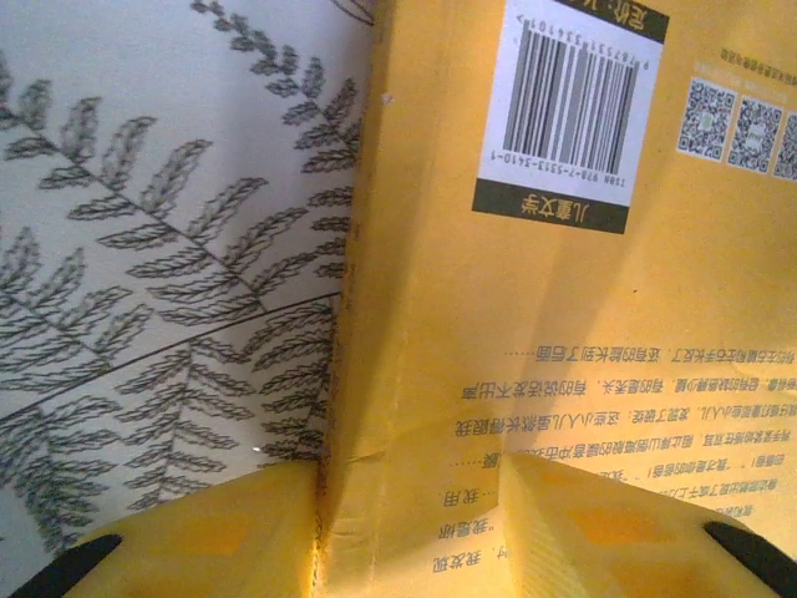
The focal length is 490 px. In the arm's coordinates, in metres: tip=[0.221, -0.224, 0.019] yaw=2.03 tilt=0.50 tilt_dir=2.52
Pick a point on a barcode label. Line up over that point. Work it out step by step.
Barcode label: pixel (574, 80)
Spot straight below the gripper: (412, 477)
Error right in the image ≈ 0.027 m
Error up in the image ≈ 0.071 m
Image right, in the arm's axes = (cos(yaw), sin(yaw)) = (cos(2.03), sin(2.03)) = (-0.443, 0.896)
Image up, in the arm's axes = (-sin(yaw), cos(yaw)) = (-0.896, -0.443)
Move = error right × image right + error up × image up = 0.027 × (-0.443, 0.896) + 0.071 × (-0.896, -0.443) = (-0.076, -0.007) m
New position = tip + move = (0.221, -0.224) + (-0.076, -0.007) = (0.145, -0.231) m
Distance to move = √((-0.076)² + (-0.007)²) = 0.076 m
Lined up before moving (within 0.02 m)? 0.076 ≥ 0.02, so no
